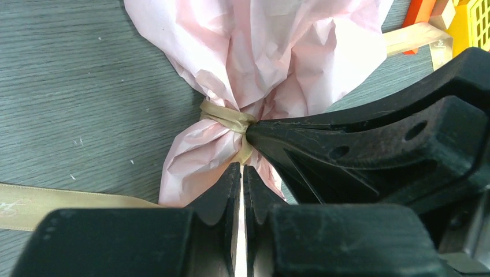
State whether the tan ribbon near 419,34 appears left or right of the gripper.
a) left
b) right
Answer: b
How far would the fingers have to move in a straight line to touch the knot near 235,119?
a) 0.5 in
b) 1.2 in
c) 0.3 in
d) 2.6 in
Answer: b
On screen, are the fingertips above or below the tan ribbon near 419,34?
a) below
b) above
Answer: a
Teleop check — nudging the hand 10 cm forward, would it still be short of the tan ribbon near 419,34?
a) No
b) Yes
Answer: b
